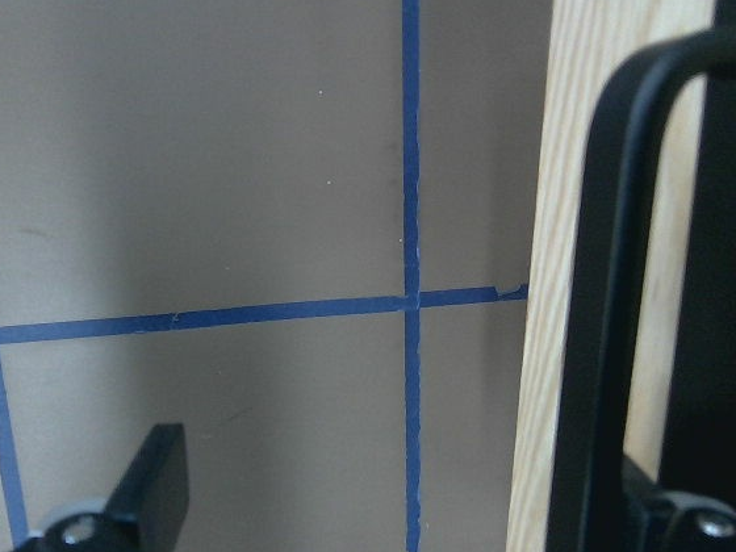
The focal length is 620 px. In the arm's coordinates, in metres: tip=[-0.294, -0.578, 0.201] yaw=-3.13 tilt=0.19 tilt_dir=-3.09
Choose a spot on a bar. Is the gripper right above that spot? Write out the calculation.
Bar: pixel (598, 305)
Where the gripper would land: (287, 289)
Offset right in the picture ~ 0.029 m
Offset up in the picture ~ 0.045 m (measured parallel to the ground, though from here the point appears below the landing spot)
Picture right, in the arm's axes = (cos(yaw), sin(yaw)) = (cos(-3.13), sin(-3.13)) = (-1.000, -0.012)
Picture up, in the arm's axes = (-sin(yaw), cos(yaw)) = (0.012, -1.000)
Move = offset right * picture right + offset up * picture up = 0.029 * (-1.000, -0.012) + 0.045 * (0.012, -1.000) = (-0.028, -0.045) m
Target = tip + move = (-0.294, -0.578) + (-0.028, -0.045) = (-0.322, -0.623) m
Length of the move = sqrt((-0.028)**2 + (-0.045)**2) = 0.053 m
Lined up (within 0.02 m)? 0.053 >= 0.02, so no
